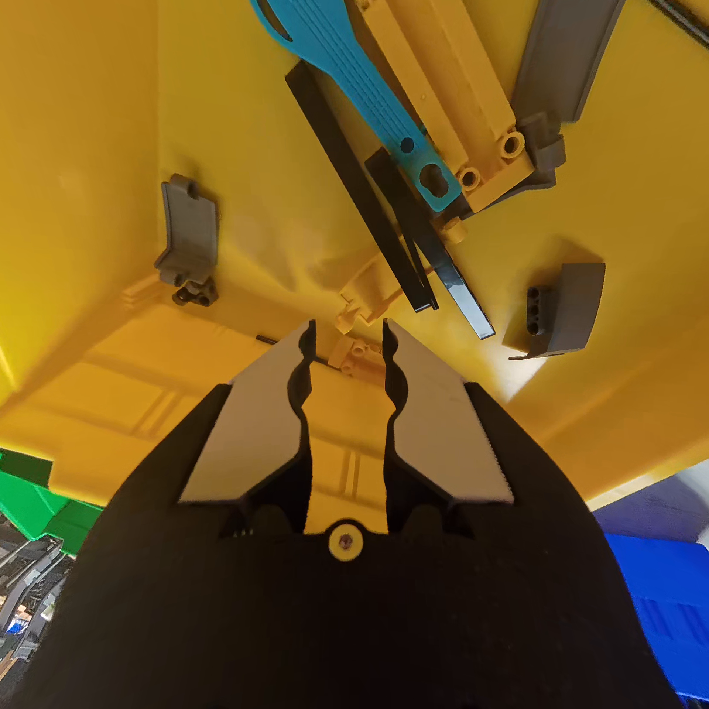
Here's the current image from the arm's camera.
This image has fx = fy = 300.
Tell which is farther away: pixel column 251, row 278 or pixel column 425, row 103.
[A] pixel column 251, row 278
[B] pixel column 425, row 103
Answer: [A] pixel column 251, row 278
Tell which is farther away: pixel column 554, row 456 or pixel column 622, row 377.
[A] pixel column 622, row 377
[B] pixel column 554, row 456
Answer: [B] pixel column 554, row 456
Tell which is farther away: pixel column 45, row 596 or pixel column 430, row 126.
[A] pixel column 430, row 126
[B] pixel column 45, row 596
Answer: [B] pixel column 45, row 596
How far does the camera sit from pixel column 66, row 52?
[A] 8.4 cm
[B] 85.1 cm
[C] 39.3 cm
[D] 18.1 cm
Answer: [A] 8.4 cm
